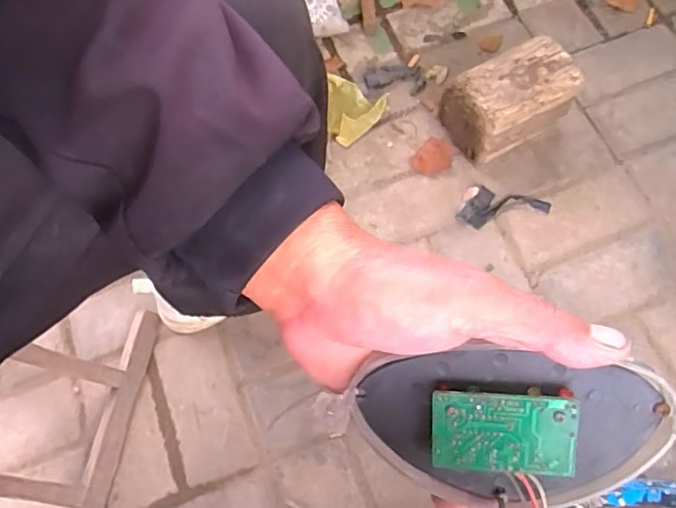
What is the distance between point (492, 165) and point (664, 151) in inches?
9.68

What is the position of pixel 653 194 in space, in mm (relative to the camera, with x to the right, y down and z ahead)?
(451, -84, 792)

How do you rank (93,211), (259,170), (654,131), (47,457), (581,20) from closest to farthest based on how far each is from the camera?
(259,170)
(93,211)
(47,457)
(654,131)
(581,20)

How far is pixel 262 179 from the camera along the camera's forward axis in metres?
0.234

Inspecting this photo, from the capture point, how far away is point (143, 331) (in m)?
0.744

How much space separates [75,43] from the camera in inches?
9.54

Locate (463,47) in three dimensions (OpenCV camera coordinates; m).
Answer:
(0.203, -0.333, 0.912)

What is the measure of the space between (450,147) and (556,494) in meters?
0.651

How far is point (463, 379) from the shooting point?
0.245 meters

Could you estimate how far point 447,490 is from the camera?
258mm

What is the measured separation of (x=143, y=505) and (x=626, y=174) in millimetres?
783

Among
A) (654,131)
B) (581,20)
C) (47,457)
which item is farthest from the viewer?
(581,20)

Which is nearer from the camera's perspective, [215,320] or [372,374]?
[372,374]

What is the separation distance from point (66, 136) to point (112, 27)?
0.051 meters

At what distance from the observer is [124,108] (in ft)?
0.778

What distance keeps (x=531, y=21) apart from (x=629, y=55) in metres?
0.164

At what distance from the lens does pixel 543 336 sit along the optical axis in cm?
21.6

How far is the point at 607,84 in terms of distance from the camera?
0.855 m

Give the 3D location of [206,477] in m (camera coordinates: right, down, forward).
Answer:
(-0.160, 0.273, 0.676)

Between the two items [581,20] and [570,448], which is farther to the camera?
[581,20]

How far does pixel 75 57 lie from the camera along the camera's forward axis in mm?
243

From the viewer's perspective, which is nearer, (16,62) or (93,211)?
(16,62)

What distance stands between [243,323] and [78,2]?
53.9 centimetres
